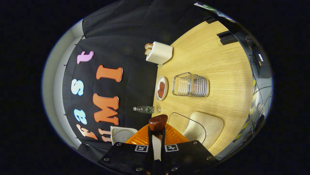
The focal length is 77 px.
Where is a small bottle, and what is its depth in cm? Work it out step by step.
Pixel: (144, 109)
Endpoints: (133, 108), (161, 110)
Size in the image = √((161 − 133)² + (110 − 108)²) = 28 px
Physical size ≈ 21.7 cm
Depth = focal length × physical size ÷ size in the image = 77 × 21.7 ÷ 28 = 59.7 cm
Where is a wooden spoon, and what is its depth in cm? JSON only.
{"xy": [158, 122], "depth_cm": 10.4}
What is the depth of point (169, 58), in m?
0.501
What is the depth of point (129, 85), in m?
0.769
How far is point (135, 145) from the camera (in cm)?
6.4
